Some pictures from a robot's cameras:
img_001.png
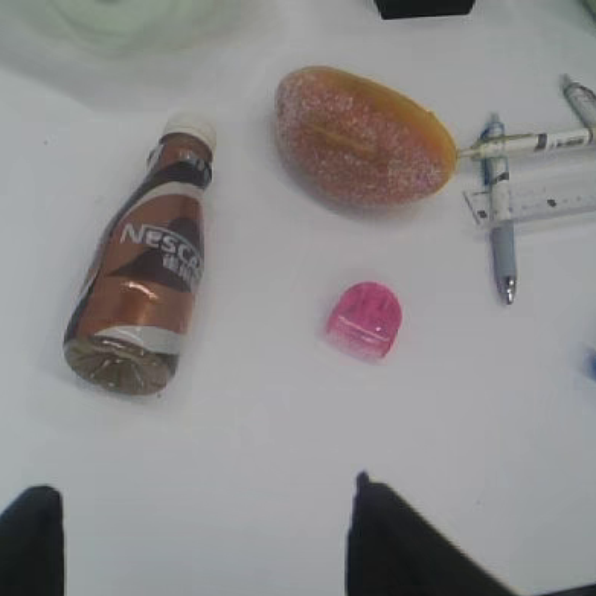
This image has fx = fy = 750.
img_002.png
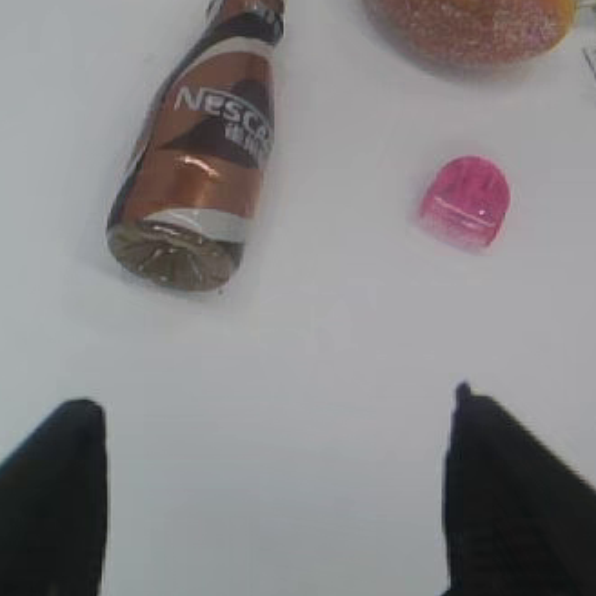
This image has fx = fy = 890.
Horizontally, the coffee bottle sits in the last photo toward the left.
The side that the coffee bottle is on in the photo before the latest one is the left.
